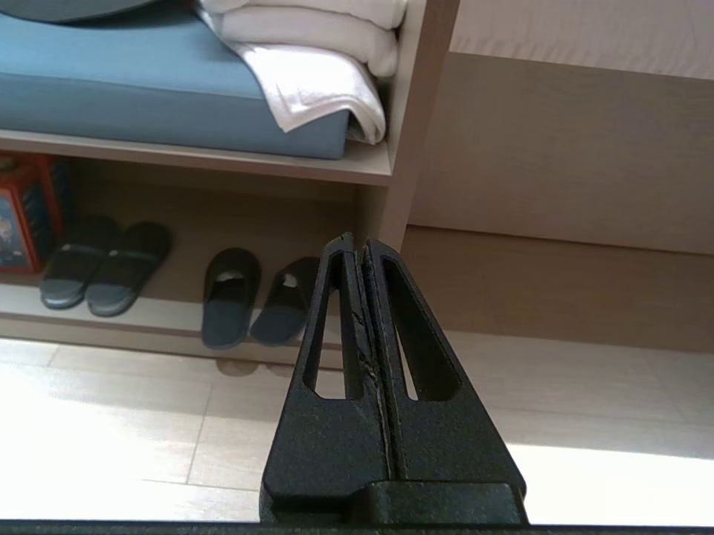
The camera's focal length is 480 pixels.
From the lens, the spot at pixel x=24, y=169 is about 868 millimeters away.
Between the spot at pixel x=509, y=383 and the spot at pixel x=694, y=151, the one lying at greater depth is the spot at pixel x=694, y=151.
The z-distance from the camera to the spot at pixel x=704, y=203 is 1326 millimeters.
